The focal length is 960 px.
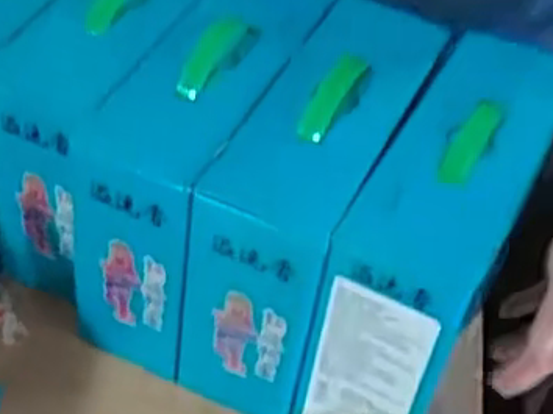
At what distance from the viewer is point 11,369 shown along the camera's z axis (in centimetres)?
76.7

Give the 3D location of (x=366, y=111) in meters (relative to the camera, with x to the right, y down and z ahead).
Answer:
(0.063, -0.067, 0.699)

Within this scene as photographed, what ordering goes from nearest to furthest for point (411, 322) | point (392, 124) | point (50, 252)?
point (411, 322), point (392, 124), point (50, 252)

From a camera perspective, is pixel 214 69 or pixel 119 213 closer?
pixel 119 213

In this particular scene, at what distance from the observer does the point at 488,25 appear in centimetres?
95.6

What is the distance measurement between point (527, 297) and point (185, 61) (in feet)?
1.09

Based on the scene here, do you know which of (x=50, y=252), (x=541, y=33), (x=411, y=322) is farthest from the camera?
(x=541, y=33)

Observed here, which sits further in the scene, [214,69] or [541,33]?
[541,33]

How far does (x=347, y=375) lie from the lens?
2.284 feet

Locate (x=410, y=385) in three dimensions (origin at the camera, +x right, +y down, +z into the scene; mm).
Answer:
(91, 122, 664)

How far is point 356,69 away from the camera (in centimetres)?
71.7

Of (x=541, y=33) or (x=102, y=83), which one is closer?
(x=102, y=83)

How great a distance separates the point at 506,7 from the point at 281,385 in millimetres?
440

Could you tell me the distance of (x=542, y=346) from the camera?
0.69 m

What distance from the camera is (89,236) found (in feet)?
2.29

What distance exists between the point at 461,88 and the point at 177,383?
0.32 m

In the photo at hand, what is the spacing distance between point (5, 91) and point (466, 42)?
1.147ft

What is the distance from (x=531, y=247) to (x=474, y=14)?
231mm

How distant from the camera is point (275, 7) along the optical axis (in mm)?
777

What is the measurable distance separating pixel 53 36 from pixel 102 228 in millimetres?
153

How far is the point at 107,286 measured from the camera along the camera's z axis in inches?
28.62

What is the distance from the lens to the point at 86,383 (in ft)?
2.53

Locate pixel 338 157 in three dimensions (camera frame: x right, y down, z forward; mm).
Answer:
(42, -34, 673)
